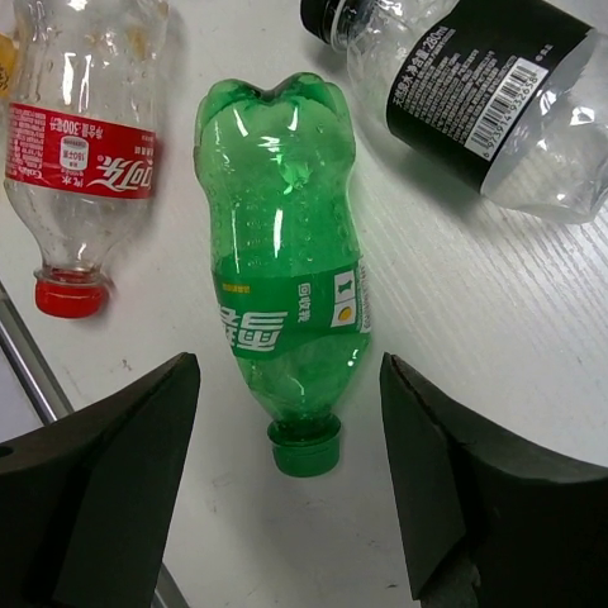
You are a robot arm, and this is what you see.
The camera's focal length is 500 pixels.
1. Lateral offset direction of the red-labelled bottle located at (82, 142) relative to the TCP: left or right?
left
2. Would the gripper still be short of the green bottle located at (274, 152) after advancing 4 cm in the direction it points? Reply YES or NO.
YES
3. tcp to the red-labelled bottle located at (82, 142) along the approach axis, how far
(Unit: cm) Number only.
9.9
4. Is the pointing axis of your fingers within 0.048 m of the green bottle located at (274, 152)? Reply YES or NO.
YES
